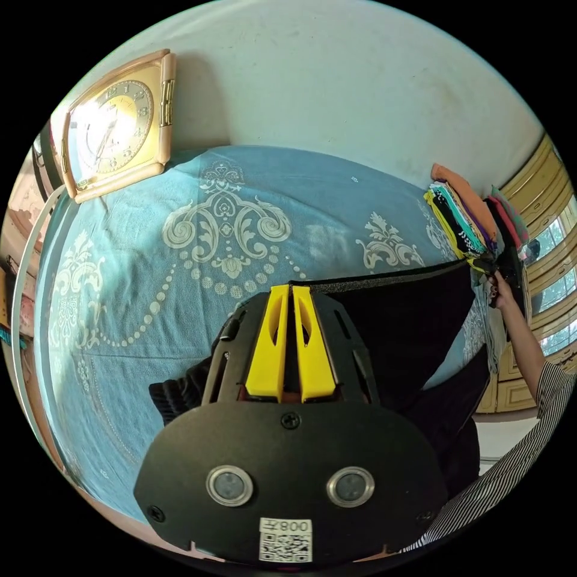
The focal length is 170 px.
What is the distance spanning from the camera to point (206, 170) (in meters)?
0.328

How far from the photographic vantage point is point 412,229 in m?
0.459

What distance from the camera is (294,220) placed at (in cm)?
33.6

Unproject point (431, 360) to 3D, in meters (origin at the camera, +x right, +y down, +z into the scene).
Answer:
(0.328, 0.157, 0.293)

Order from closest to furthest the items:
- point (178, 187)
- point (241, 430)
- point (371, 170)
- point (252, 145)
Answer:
point (241, 430)
point (178, 187)
point (252, 145)
point (371, 170)

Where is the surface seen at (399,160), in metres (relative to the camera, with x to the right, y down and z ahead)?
(0.474, -0.579, 0.505)

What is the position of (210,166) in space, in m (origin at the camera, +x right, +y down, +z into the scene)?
(-0.209, -0.330, 0.336)

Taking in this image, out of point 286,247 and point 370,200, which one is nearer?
point 286,247

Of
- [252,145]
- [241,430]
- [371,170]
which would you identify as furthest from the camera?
[371,170]

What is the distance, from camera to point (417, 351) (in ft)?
0.963

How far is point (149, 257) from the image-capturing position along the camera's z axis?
0.240 metres

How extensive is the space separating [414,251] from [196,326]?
1.903 ft

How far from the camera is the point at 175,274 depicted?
0.246 m

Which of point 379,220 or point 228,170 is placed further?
point 379,220

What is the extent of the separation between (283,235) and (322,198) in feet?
0.558

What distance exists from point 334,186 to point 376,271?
0.268 metres

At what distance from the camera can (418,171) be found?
21.85 inches

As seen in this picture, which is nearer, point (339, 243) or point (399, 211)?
point (339, 243)

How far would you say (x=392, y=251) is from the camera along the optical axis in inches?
15.36

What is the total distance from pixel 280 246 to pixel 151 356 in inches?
11.48

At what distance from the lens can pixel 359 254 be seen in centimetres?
35.2

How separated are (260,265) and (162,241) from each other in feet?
0.644

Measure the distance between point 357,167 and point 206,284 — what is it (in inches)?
25.02
